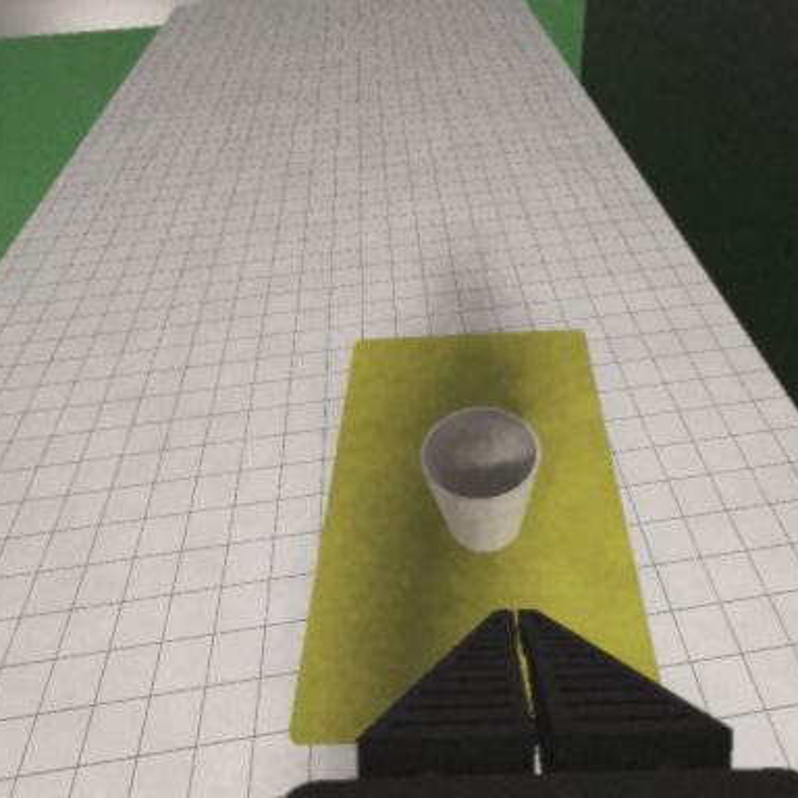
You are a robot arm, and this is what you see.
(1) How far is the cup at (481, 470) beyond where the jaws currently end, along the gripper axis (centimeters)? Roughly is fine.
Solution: 33 centimeters.
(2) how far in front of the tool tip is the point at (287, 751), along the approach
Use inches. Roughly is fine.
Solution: 8 inches.
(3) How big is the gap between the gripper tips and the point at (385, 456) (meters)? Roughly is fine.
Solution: 0.38 meters.
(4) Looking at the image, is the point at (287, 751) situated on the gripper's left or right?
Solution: Left.
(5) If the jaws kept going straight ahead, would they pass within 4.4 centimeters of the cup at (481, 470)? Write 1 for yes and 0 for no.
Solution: 1
